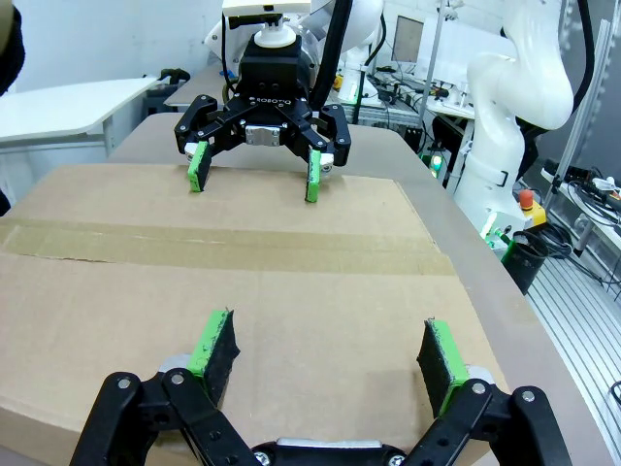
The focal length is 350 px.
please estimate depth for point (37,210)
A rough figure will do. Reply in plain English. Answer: In camera coordinates, point (37,210) has a depth of 221 millimetres.
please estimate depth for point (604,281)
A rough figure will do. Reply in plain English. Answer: In camera coordinates, point (604,281) has a depth of 639 millimetres.
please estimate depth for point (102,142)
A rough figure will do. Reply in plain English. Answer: In camera coordinates, point (102,142) has a depth of 897 millimetres.
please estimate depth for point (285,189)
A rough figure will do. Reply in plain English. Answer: In camera coordinates, point (285,189) has a depth of 282 millimetres.
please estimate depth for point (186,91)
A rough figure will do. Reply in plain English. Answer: In camera coordinates, point (186,91) has a depth of 1554 millimetres.
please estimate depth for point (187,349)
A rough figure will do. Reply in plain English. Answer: In camera coordinates, point (187,349) has a depth of 146 millimetres.
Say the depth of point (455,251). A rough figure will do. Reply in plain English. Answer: Relative to the camera, point (455,251) sits at a depth of 417 millimetres.
